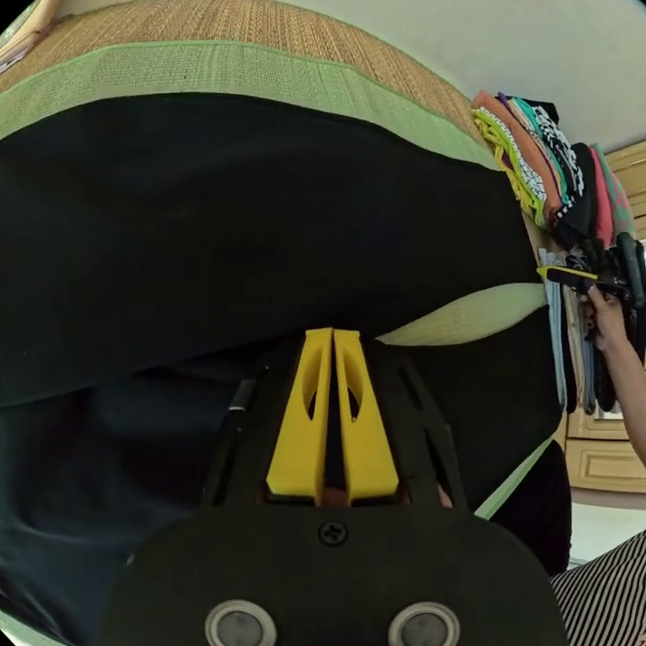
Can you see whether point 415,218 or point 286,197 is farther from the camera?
point 415,218
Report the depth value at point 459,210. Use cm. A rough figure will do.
39 centimetres
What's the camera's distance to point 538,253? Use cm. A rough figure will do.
61 centimetres
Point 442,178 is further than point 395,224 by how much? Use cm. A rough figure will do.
8 centimetres
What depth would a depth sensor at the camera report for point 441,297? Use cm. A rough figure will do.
32 centimetres
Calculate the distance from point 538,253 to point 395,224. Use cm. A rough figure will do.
68 centimetres
